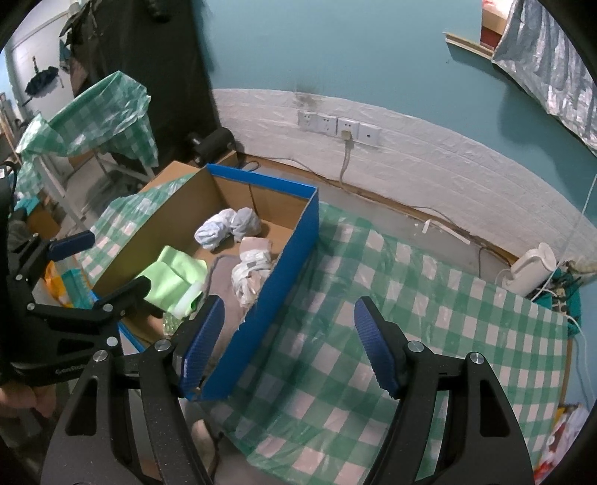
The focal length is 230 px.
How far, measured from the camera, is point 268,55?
674mm

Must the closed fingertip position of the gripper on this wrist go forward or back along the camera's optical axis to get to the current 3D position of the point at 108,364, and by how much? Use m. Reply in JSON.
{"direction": "back", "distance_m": 0.073}

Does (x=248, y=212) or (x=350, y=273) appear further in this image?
(x=248, y=212)

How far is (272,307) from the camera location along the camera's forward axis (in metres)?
0.29

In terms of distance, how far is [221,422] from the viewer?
0.22 metres

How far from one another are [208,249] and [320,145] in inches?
28.16

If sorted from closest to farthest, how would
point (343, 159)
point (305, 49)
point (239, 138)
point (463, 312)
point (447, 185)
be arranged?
point (463, 312)
point (305, 49)
point (447, 185)
point (343, 159)
point (239, 138)

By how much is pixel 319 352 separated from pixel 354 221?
230 millimetres

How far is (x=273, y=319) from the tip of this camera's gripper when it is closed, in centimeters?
19.6

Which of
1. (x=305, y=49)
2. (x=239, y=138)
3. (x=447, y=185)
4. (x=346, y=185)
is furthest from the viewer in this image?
(x=239, y=138)

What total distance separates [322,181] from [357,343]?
865mm

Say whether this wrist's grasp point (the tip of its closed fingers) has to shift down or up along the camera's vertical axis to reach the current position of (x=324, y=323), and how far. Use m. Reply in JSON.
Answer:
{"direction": "down", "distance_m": 0.072}

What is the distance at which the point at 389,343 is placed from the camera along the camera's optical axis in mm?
77

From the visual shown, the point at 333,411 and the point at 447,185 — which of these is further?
the point at 447,185

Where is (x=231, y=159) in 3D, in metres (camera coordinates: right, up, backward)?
(-0.295, 0.423, -1.108)

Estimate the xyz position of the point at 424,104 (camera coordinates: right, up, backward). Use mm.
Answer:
(428, 432, -538)

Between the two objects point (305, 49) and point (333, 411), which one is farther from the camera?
point (305, 49)

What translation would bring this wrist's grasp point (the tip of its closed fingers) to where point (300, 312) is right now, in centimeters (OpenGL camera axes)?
(1.5, -6.2, -18.4)

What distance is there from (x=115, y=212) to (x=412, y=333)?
68.4cm

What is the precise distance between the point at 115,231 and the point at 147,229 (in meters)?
0.25

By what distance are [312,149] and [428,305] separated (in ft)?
2.69

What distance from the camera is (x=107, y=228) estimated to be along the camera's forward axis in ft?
1.49

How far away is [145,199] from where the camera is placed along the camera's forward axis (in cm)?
49.3

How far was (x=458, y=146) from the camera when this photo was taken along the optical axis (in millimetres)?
562

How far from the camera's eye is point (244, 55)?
70.9cm

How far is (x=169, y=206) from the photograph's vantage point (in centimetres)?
34.7

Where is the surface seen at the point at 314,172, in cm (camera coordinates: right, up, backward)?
(12.1, 32.3, -103.3)
